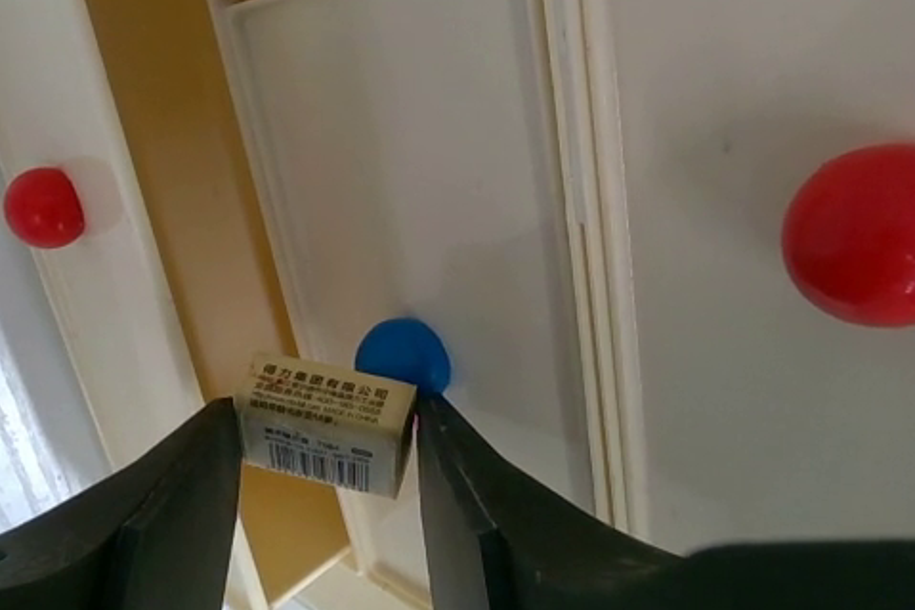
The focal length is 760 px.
To turn away from the red knob at [872, 241], should the wrist camera pan left or right?
a) right b) left
Answer: b
If the red knob at [872, 241] started tipping sideways toward the blue knob at [404, 350], which side of the red knob at [872, 241], right or left as the camera sees it, would need a brace?
a) right b) left
Answer: b
A curtain is raised over the photo from its bottom edge. Which of the red knob at [872, 241] or the blue knob at [404, 350] gets covered first?
a) the red knob b) the blue knob
Answer: b
If a radar at the camera scanned the scene, which of the red knob at [872, 241] or the blue knob at [404, 350] would give the shorter echo delay?
a) the red knob b) the blue knob
Answer: a
With +z pointing forward from the camera, does the red knob at [872, 241] have the greater z coordinate compared with the blue knob at [404, 350]?
a) yes b) no
Answer: b
